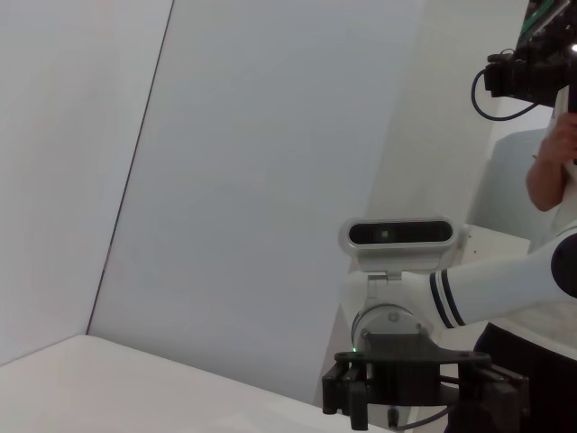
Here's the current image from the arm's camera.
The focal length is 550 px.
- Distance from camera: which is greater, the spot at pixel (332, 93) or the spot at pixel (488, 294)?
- The spot at pixel (332, 93)
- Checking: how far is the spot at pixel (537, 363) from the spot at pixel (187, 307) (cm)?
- 63.4 centimeters
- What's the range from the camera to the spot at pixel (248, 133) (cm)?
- 92.2 centimeters
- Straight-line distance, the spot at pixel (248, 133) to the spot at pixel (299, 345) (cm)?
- 36.7 centimeters
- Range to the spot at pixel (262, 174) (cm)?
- 92.1 centimeters
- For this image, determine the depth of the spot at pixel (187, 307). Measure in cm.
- 92.2 centimeters
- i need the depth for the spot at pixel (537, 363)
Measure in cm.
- 100.1 centimeters
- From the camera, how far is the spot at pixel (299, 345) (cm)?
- 91.7 centimeters
